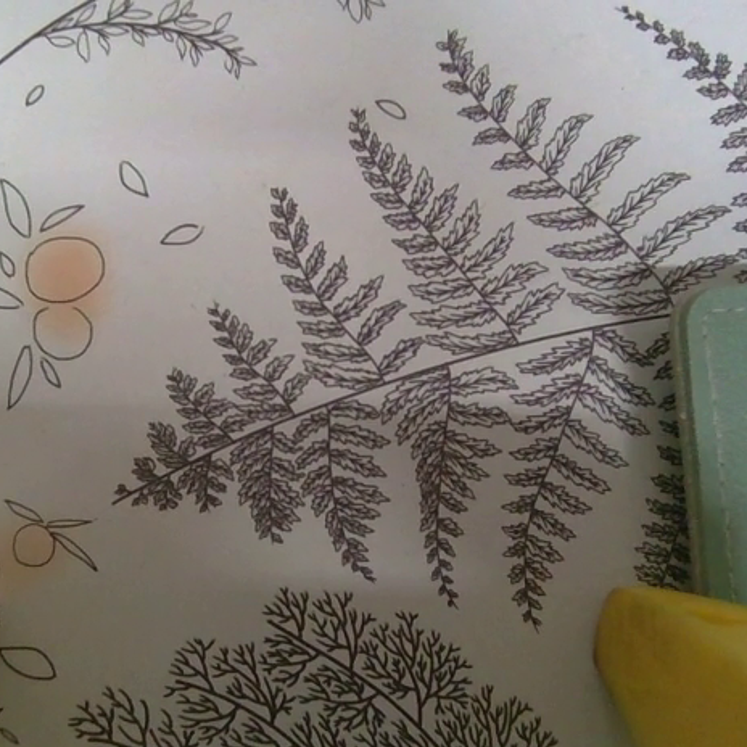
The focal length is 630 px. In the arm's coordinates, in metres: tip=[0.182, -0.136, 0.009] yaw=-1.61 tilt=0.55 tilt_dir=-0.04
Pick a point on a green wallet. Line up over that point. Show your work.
Green wallet: pixel (738, 459)
Going straight down, the gripper lands at: (304, 615)
Error right in the image ≈ 0.063 m
Error up in the image ≈ 0.022 m
Image right, in the arm's axes = (cos(yaw), sin(yaw)) = (cos(-1.61), sin(-1.61)) = (-0.039, -0.999)
Image up, in the arm's axes = (-sin(yaw), cos(yaw)) = (0.999, -0.039)
Move = error right × image right + error up × image up = 0.063 × (-0.039, -0.999) + 0.022 × (0.999, -0.039) = (0.020, -0.064) m
Goal = tip + move = (0.182, -0.136) + (0.020, -0.064) = (0.202, -0.200) m
Distance to move = √(0.020² + (-0.064)²) = 0.067 m
Lined up before moving (within 0.02 m)? 0.067 ≥ 0.02, so no
